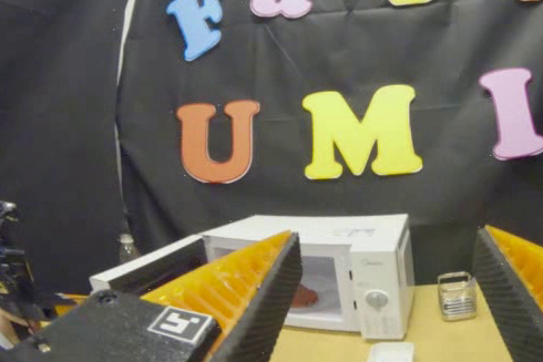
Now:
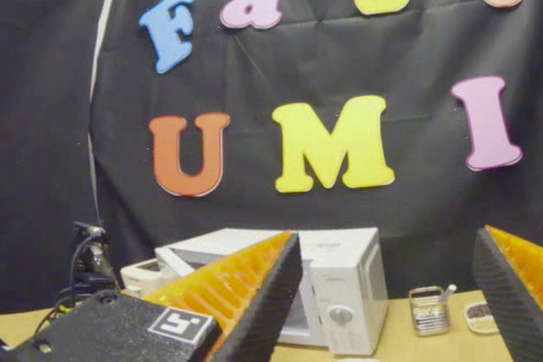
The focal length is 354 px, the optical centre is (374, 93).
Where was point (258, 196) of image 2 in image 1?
[288, 183]
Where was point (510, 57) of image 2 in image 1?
[536, 49]
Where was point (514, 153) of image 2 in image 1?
[539, 143]
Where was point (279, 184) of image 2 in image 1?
[309, 171]
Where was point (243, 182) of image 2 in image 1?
[272, 169]
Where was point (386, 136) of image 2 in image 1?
[414, 125]
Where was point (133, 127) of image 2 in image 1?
[160, 115]
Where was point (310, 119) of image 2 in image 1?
[340, 107]
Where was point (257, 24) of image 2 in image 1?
[287, 14]
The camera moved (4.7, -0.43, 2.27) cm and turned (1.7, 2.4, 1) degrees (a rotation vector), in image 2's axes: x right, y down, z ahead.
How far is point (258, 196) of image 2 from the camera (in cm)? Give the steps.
Match in image 1: (288, 183)
Lens distortion: too large to triangulate
Estimated depth ≈ 101.6 cm
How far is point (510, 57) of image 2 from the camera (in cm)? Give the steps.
Match in image 1: (536, 49)
Lens distortion: too large to triangulate
Estimated depth ≈ 103.9 cm
